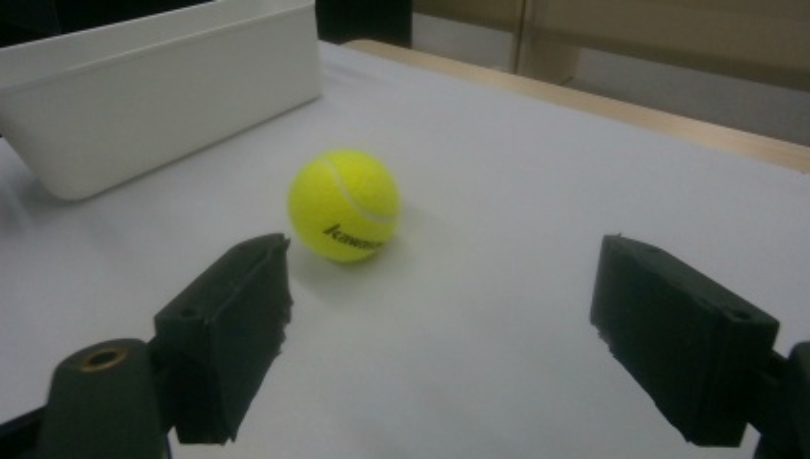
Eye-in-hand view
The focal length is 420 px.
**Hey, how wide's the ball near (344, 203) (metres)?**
0.06 m.

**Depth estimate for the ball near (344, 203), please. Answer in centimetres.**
22 cm.

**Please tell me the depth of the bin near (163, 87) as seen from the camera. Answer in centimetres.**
33 cm.

